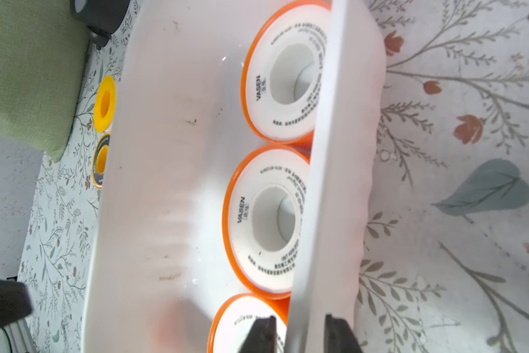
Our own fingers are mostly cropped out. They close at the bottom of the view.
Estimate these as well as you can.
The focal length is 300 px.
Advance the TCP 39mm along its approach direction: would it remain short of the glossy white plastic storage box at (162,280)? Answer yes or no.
Yes.

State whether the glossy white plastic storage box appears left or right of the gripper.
Left.

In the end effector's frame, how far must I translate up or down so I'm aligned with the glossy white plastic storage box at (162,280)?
77mm down.

